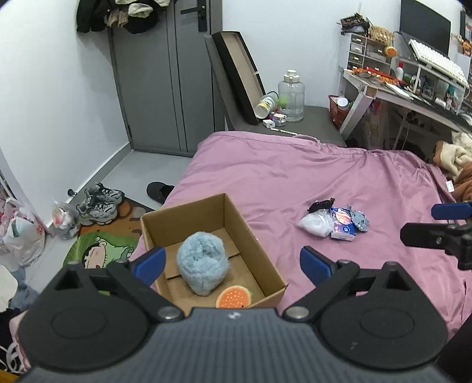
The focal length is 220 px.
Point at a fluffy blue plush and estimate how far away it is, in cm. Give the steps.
Position in the image: (203, 265)
Opposite edges: (187, 237), (220, 283)
Span in pixels = sqrt((220 - 187)^2 + (283 - 237)^2) = 57 px
Actual span: about 9.0 cm
Distance = focal length * actual span / span in pixels = 220 * 9.0 / 57 = 34.7 cm
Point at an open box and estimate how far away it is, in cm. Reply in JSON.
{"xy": [239, 235], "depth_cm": 38.6}
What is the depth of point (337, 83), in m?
0.963
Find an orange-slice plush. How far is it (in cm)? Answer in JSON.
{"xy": [232, 298], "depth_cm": 31.2}
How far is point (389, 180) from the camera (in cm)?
52.2
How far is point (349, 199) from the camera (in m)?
0.499
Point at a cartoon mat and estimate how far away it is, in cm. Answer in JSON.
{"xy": [100, 250], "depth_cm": 92.8}
